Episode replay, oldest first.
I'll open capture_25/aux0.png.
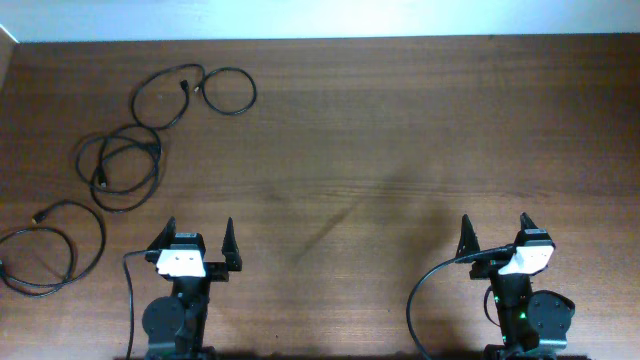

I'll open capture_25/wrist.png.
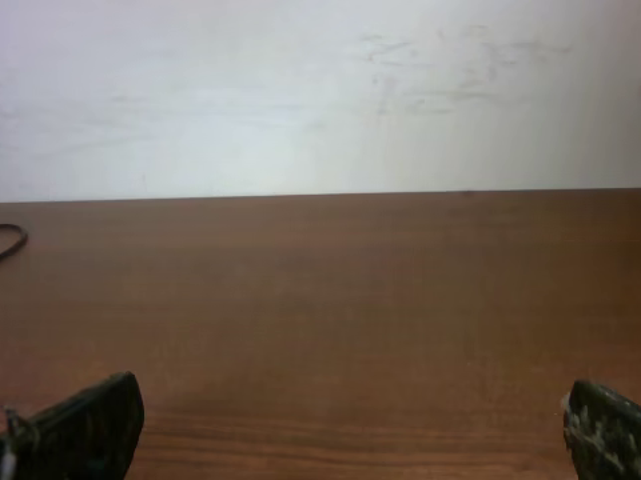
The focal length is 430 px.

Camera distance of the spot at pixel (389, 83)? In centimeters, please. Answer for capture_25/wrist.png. 55 centimeters or so.
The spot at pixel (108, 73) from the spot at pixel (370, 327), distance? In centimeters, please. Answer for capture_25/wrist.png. Roughly 49 centimeters in a straight line.
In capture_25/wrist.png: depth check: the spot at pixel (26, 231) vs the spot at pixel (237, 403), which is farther That would be the spot at pixel (26, 231).
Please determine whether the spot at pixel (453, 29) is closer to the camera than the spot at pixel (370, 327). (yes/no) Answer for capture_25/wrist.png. no
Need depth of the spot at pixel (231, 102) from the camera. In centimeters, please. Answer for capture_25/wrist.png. 59 centimeters or so.
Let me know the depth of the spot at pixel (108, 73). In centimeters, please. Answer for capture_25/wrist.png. I'd say 59 centimeters.
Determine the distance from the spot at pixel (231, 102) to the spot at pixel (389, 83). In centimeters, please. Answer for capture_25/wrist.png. The distance is about 21 centimeters.
